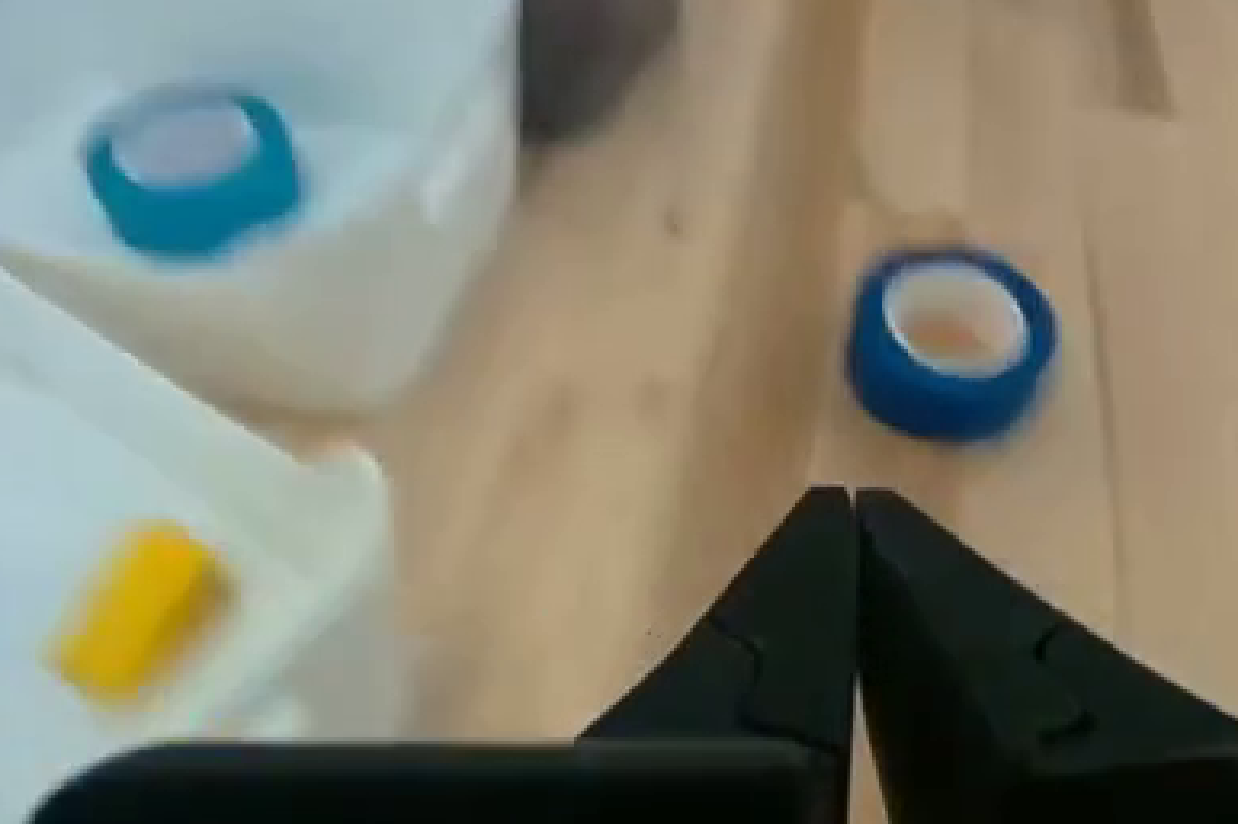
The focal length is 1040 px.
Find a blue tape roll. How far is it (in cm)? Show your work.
Pixel: (957, 338)
Opposite edges: (854, 328), (1050, 361)
Span in pixels = √((1050 - 854)² + (361 - 328)²) = 199 px
Physical span ≈ 5.8 cm
Depth = focal length · physical span / span in pixels = 1040 · 5.8 / 199 = 30.3 cm
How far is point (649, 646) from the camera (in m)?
0.264
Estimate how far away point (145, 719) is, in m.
0.238
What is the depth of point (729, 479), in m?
0.299
